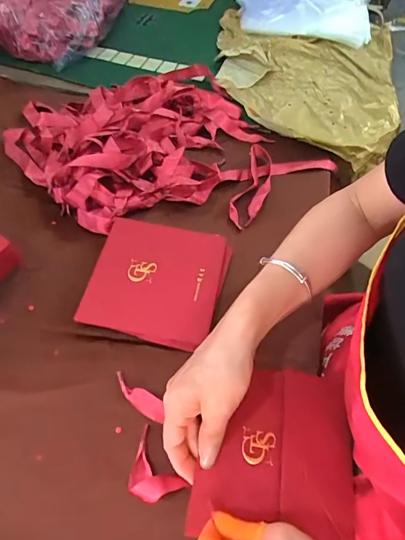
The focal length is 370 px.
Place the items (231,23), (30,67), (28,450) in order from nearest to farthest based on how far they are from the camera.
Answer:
(28,450)
(30,67)
(231,23)

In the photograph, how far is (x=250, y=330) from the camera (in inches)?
12.04

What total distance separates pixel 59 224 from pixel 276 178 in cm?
30.7

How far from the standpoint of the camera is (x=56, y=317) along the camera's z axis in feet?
1.379

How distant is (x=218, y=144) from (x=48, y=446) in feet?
1.477

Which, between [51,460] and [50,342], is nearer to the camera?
[51,460]

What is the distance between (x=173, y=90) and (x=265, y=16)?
0.318 m

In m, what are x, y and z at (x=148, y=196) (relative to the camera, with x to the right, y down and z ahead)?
(-0.074, -0.102, 0.510)

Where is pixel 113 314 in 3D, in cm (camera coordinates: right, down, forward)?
(-9.2, 4.5, 39.4)

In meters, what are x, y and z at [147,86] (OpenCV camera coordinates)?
(-0.089, -0.297, 0.590)

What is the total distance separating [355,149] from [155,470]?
0.521m

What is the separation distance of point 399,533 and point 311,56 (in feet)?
2.420

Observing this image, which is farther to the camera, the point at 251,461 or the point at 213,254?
the point at 213,254

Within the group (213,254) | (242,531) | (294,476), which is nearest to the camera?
(242,531)

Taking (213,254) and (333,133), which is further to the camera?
(333,133)

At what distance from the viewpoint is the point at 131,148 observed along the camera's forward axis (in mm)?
537

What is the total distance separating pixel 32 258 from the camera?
443mm

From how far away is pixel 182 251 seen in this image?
441mm

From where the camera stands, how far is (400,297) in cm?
21.7

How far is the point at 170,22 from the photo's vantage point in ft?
2.760

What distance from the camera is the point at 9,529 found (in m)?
0.327

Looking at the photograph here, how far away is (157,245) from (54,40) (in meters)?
0.482

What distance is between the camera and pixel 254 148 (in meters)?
0.552
